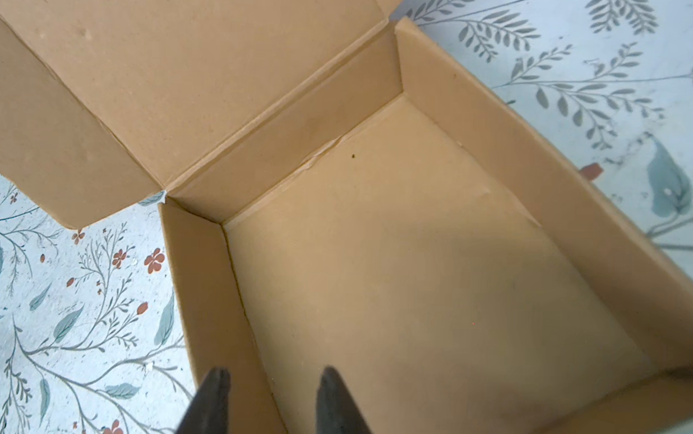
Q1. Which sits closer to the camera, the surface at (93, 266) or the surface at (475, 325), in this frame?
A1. the surface at (475, 325)

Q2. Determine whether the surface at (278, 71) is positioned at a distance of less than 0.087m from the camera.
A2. no

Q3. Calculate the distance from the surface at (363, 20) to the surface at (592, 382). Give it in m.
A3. about 0.161m

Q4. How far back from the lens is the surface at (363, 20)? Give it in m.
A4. about 0.174m

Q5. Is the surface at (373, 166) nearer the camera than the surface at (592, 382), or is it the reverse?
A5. the surface at (592, 382)

